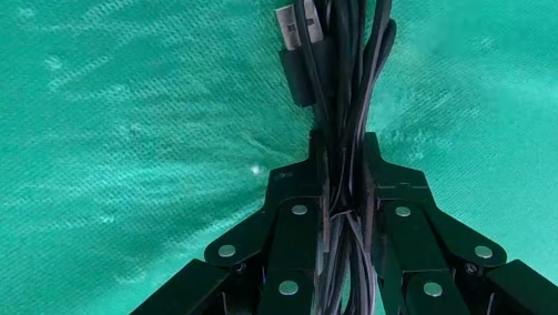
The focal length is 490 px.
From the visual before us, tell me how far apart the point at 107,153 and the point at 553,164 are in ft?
0.54

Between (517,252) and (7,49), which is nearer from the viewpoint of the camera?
(7,49)

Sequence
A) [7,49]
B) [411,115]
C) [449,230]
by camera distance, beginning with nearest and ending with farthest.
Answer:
1. [449,230]
2. [7,49]
3. [411,115]

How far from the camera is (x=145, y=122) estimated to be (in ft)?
0.49

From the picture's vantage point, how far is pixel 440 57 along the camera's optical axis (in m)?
0.16

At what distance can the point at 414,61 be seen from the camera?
15.8 centimetres

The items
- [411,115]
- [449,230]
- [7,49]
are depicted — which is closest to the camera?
[449,230]

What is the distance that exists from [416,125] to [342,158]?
42 millimetres

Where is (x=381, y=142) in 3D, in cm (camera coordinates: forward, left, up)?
(16.8, -3.6, 0.5)

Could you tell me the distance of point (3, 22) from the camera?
0.432 ft

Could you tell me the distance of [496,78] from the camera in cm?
16.6

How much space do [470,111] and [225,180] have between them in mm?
90

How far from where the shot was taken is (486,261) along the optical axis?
0.312ft

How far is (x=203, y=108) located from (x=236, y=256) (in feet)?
0.21

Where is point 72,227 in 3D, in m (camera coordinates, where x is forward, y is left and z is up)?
(0.157, 0.064, -0.022)

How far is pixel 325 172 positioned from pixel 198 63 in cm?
5.1

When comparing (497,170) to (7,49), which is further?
(497,170)

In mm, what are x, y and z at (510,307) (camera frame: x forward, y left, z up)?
(88, -43, -28)

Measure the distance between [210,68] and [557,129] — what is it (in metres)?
0.13

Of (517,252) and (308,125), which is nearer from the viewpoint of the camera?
(308,125)

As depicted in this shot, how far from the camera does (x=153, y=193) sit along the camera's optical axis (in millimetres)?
158

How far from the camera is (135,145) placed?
151 millimetres

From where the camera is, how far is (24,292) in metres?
0.16
